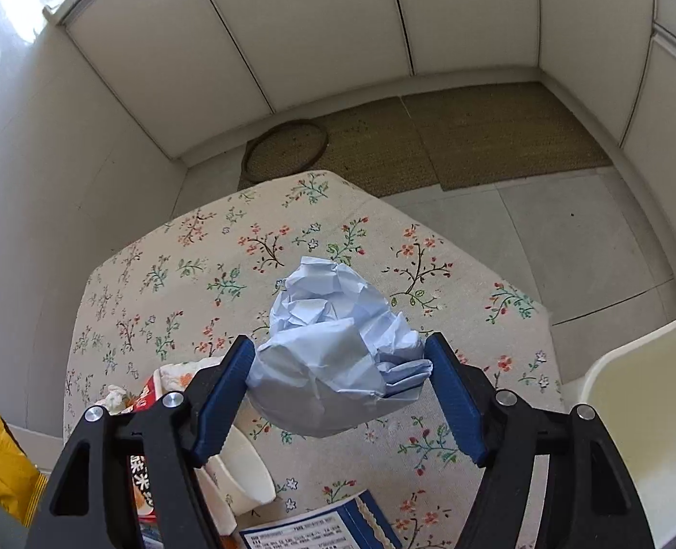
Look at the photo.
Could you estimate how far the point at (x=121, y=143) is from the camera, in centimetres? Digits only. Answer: 61.5
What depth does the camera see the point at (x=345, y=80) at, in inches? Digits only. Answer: 26.1
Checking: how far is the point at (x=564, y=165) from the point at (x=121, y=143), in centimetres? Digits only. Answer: 114.4
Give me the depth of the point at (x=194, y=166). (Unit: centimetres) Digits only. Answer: 90.8
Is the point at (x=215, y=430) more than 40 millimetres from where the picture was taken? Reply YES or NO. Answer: YES
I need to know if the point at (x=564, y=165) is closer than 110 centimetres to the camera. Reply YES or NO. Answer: YES
